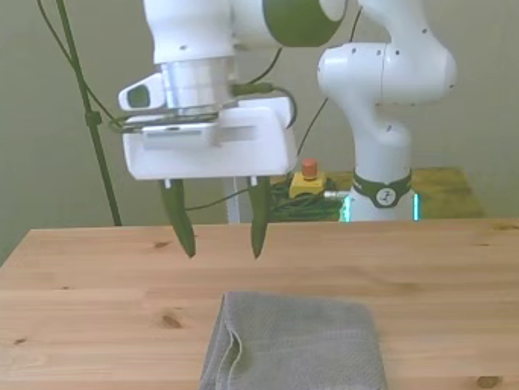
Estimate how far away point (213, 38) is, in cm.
61.0
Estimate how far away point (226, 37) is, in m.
0.628
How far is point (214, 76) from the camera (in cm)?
61.7
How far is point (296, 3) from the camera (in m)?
0.597
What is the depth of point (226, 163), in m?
0.659
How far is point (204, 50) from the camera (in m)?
0.606
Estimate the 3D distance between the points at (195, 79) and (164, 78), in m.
0.034
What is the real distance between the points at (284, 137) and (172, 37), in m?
0.150
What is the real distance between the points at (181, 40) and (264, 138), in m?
0.128
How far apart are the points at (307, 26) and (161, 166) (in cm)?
22.3
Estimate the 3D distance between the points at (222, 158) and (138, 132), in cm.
10.4
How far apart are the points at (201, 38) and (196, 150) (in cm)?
11.9
